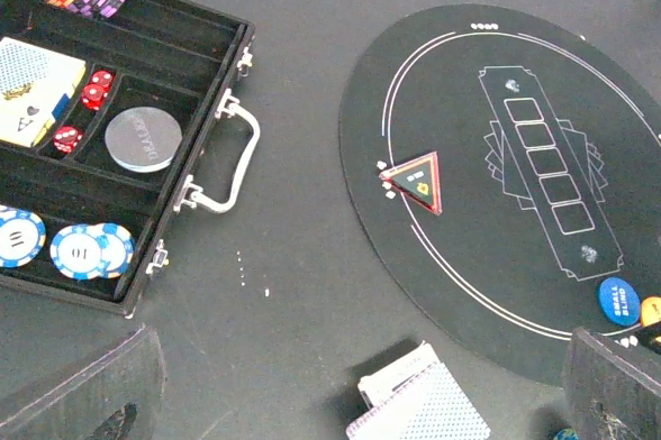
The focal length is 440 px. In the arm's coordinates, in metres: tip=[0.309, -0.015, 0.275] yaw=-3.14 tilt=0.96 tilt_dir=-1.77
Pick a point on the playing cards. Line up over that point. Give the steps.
Playing cards: pixel (422, 420)
Where the gripper would land: (265, 410)
Gap right in the image: about 0.109 m
Gap up in the image: about -0.005 m
Image right, in the arm's axes = (cos(yaw), sin(yaw)) = (cos(-3.14), sin(-3.14)) = (-1.000, -0.002)
Image up, in the arm's axes = (-sin(yaw), cos(yaw)) = (0.002, -1.000)
Move = gap right * image right + gap up * image up = 0.109 * (-1.000, -0.002) + (-0.005) * (0.002, -1.000) = (-0.109, 0.005) m
New position = tip + move = (0.309, -0.015) + (-0.109, 0.005) = (0.200, -0.010) m
Distance to move = sqrt((-0.109)^2 + 0.005^2) = 0.109 m
Lined up before the move (within 0.02 m)? 0.109 >= 0.02, so no
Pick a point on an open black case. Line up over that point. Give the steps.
Open black case: pixel (241, 38)
Where the gripper would land: (265, 410)
Gap right in the image: about -0.062 m
Gap up in the image: about 0.319 m
Image right, in the arm's axes = (cos(yaw), sin(yaw)) = (cos(-3.14), sin(-3.14)) = (-1.000, -0.002)
Image up, in the arm's axes = (-sin(yaw), cos(yaw)) = (0.002, -1.000)
Move = gap right * image right + gap up * image up = -0.062 * (-1.000, -0.002) + 0.319 * (0.002, -1.000) = (0.063, -0.319) m
New position = tip + move = (0.309, -0.015) + (0.063, -0.319) = (0.372, -0.334) m
Distance to move = sqrt(0.063^2 + (-0.319)^2) = 0.325 m
Lined up before the move (within 0.02 m)? 0.325 >= 0.02, so no
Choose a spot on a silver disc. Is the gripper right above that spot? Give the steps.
Silver disc: pixel (143, 137)
Where the gripper would land: (265, 410)
Gap right in the image: about -0.127 m
Gap up in the image: about 0.206 m
Image right, in the arm's axes = (cos(yaw), sin(yaw)) = (cos(-3.14), sin(-3.14)) = (-1.000, -0.002)
Image up, in the arm's axes = (-sin(yaw), cos(yaw)) = (0.002, -1.000)
Move = gap right * image right + gap up * image up = -0.127 * (-1.000, -0.002) + 0.206 * (0.002, -1.000) = (0.127, -0.206) m
New position = tip + move = (0.309, -0.015) + (0.127, -0.206) = (0.436, -0.221) m
Distance to move = sqrt(0.127^2 + (-0.206)^2) = 0.242 m
Lined up (within 0.02 m)? 0.242 >= 0.02, so no
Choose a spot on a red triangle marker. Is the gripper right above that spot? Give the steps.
Red triangle marker: pixel (414, 181)
Where the gripper would land: (265, 410)
Gap right in the image: about 0.121 m
Gap up in the image: about 0.210 m
Image right, in the arm's axes = (cos(yaw), sin(yaw)) = (cos(-3.14), sin(-3.14)) = (-1.000, -0.002)
Image up, in the arm's axes = (-sin(yaw), cos(yaw)) = (0.002, -1.000)
Move = gap right * image right + gap up * image up = 0.121 * (-1.000, -0.002) + 0.210 * (0.002, -1.000) = (-0.121, -0.210) m
New position = tip + move = (0.309, -0.015) + (-0.121, -0.210) = (0.188, -0.225) m
Distance to move = sqrt((-0.121)^2 + (-0.210)^2) = 0.242 m
Lined up (within 0.02 m)? 0.242 >= 0.02, so no
